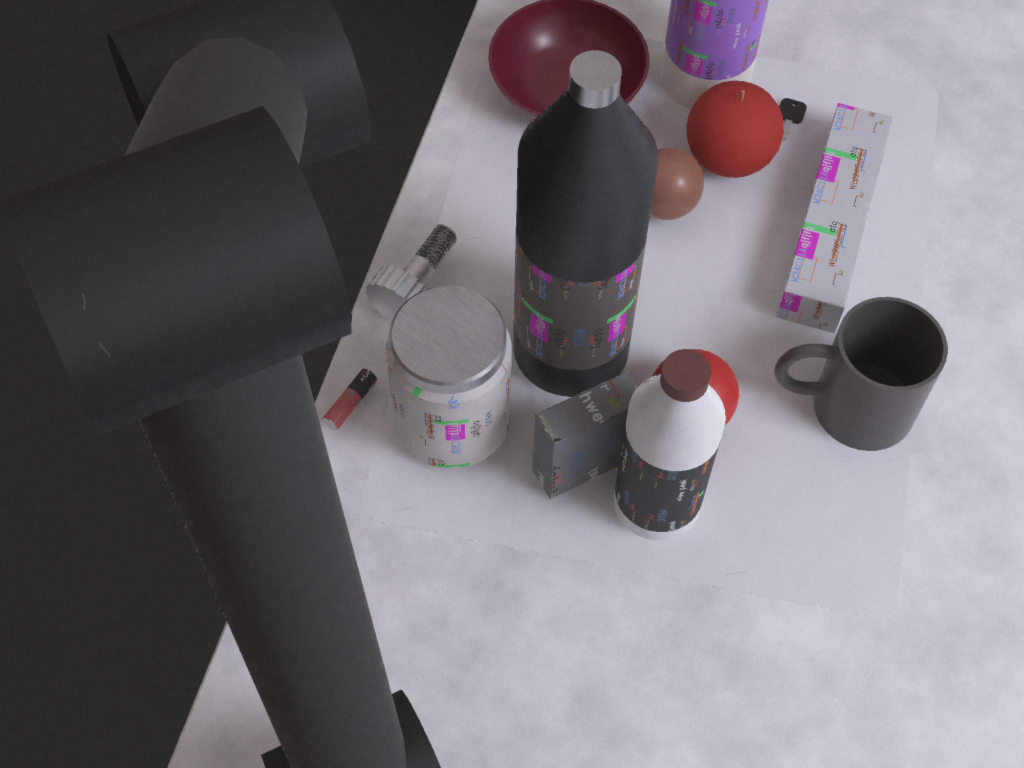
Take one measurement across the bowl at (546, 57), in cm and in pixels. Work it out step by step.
True span ~ 13.1 cm
Edges: (489, 67), (645, 42)
Apparent span = sqrt((645 - 489)**2 + (67 - 42)**2) = 158 px
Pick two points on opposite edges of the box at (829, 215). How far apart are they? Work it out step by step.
True span ~ 4.5 cm
Edges: (807, 209), (865, 225)
Apparent span = sqrt((865 - 807)**2 + (225 - 209)**2) = 60 px
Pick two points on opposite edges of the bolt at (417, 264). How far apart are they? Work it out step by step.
True span ~ 8.6 cm
Edges: (373, 306), (453, 231)
Apparent span = sqrt((453 - 373)**2 + (306 - 231)**2) = 110 px
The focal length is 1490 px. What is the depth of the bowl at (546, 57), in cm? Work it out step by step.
Distance from the camera = focal length * true span / apparent span = 1490 * 13.1 / 158 = 123.5 cm
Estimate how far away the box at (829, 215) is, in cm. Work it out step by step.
Distance from the camera = focal length * true span / apparent span = 1490 * 4.5 / 60 = 111.8 cm
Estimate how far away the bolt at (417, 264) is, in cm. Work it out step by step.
Distance from the camera = focal length * true span / apparent span = 1490 * 8.6 / 110 = 116.5 cm
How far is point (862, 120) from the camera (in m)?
1.19
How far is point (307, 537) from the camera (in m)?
0.59
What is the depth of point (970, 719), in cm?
99.3
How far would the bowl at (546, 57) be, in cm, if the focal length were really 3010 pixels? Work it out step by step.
Distance from the camera = focal length * true span / apparent span = 3010 * 13.1 / 158 = 249.6 cm
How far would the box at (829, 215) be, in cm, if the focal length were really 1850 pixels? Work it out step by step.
Distance from the camera = focal length * true span / apparent span = 1850 * 4.5 / 60 = 138.8 cm
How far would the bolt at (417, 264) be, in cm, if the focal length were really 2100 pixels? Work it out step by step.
Distance from the camera = focal length * true span / apparent span = 2100 * 8.6 / 110 = 164.2 cm
